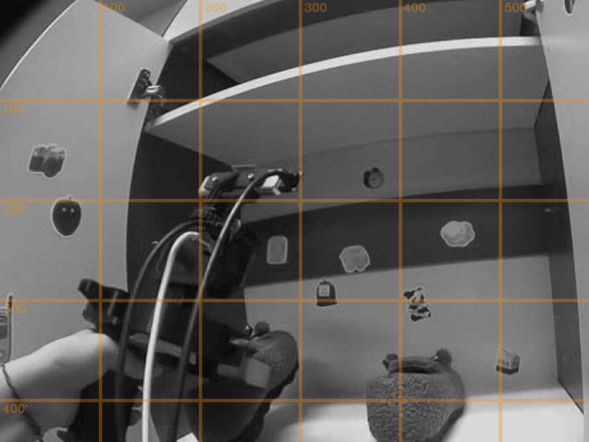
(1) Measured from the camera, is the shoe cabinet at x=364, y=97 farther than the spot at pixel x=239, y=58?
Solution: no
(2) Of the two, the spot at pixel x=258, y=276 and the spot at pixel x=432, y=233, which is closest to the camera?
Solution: the spot at pixel x=432, y=233
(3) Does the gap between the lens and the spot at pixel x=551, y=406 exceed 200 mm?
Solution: yes
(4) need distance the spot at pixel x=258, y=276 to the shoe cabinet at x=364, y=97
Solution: 379 mm
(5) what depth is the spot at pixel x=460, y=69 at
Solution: 427 mm
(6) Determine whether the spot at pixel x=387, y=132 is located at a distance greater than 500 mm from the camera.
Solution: yes
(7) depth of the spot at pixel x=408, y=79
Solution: 466 mm
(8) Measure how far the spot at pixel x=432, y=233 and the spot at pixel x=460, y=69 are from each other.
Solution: 292 mm
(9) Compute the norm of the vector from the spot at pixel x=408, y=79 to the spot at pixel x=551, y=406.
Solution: 494 mm
